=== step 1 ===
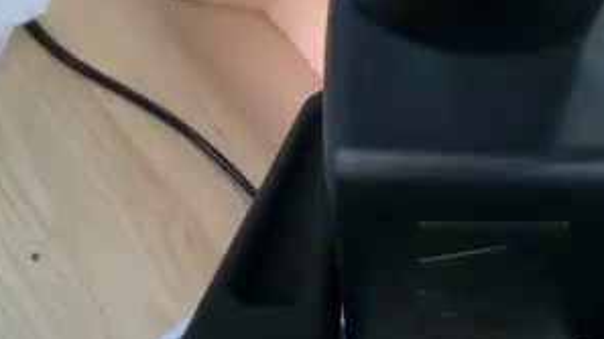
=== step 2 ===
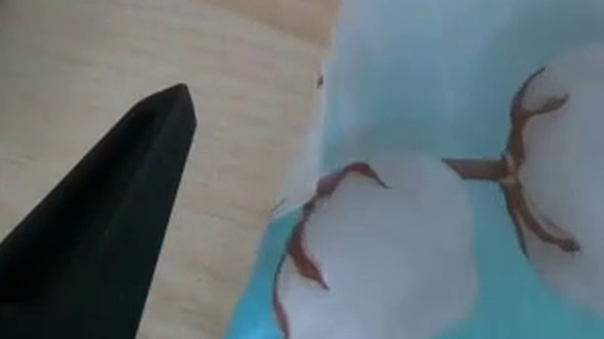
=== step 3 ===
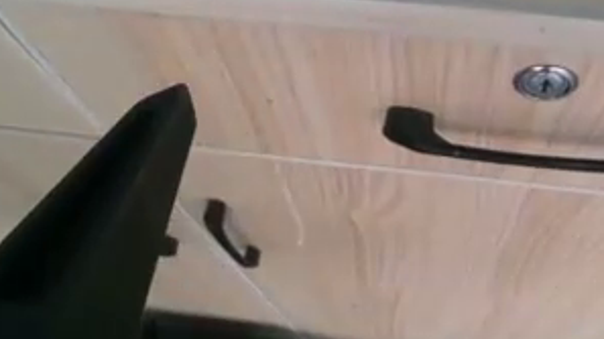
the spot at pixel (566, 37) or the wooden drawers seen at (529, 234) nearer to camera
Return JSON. {"value": "spot at pixel (566, 37)"}
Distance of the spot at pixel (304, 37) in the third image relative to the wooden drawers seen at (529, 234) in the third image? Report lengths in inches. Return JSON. {"value_in": 10.8}
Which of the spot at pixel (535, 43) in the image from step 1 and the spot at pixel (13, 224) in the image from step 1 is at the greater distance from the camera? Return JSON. {"value": "spot at pixel (13, 224) in the image from step 1"}
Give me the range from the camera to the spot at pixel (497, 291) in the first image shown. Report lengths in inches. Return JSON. {"value_in": 3.1}
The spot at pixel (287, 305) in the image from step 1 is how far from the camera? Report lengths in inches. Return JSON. {"value_in": 3.2}
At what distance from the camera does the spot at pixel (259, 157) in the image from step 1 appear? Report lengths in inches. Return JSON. {"value_in": 15.5}
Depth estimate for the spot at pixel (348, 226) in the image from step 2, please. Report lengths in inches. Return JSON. {"value_in": 4.8}
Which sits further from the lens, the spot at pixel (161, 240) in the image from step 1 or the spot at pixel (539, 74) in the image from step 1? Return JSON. {"value": "spot at pixel (161, 240) in the image from step 1"}
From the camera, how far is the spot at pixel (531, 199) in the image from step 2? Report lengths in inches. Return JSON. {"value_in": 4.5}
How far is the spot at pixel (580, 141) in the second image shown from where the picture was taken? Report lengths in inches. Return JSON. {"value_in": 4.5}
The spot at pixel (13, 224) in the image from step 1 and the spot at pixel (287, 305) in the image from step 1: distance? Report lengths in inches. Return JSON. {"value_in": 7.6}
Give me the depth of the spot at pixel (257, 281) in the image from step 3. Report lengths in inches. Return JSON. {"value_in": 29.4}
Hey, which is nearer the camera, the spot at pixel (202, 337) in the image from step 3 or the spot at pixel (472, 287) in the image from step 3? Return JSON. {"value": "spot at pixel (472, 287) in the image from step 3"}
